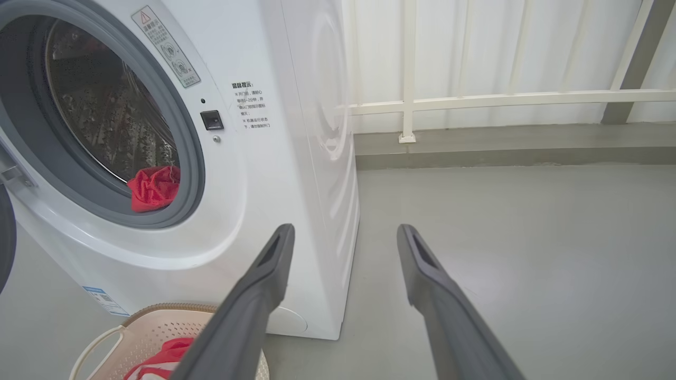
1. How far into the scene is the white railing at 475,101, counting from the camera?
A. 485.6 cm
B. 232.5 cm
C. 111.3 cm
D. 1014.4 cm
C
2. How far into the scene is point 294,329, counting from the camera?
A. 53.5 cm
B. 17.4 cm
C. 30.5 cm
A
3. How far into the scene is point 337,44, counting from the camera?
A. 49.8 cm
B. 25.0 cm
A
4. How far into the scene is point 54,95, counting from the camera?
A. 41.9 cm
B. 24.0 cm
A
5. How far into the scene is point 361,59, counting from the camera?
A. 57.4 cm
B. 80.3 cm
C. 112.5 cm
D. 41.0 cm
C
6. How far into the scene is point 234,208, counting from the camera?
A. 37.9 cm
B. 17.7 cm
A
